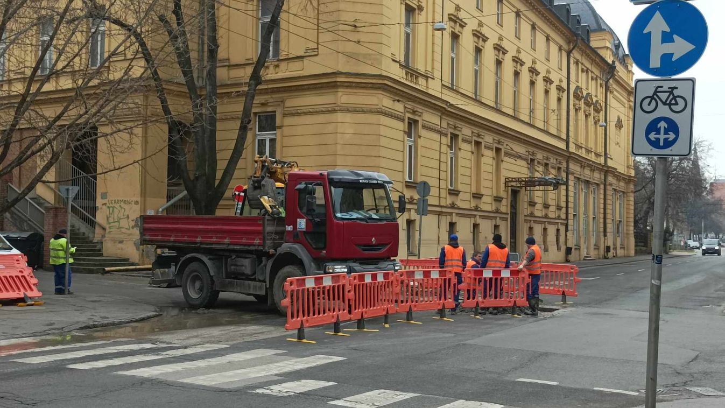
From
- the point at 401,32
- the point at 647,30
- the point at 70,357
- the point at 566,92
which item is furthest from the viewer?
the point at 566,92

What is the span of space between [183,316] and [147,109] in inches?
457

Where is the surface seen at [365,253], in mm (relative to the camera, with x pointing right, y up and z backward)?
(68, -1033, -15625)

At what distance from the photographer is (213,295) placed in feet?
55.6

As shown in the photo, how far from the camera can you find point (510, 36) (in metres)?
38.0

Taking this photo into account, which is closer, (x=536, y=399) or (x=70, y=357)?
(x=536, y=399)

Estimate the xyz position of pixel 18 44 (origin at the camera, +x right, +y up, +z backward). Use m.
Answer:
(-7.02, 3.24, -15.19)

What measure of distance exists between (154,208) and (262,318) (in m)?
13.3

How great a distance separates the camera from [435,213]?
29.6 metres

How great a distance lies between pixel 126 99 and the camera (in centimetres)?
1720

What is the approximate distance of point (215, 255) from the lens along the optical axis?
16953mm

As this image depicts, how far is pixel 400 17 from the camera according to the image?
26672 millimetres

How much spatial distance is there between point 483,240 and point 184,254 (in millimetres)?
19889

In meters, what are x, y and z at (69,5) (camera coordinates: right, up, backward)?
(-5.75, 3.89, -14.62)

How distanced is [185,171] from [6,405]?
667 inches

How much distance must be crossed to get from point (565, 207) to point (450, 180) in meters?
17.9

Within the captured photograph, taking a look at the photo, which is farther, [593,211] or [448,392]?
[593,211]

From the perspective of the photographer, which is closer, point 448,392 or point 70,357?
point 448,392

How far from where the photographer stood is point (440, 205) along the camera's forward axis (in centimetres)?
3003

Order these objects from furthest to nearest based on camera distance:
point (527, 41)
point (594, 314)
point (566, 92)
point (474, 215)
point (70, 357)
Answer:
point (566, 92) > point (527, 41) > point (474, 215) > point (594, 314) > point (70, 357)

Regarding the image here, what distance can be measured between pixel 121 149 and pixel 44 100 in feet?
13.5

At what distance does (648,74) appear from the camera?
5.76m

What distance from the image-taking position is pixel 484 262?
688 inches
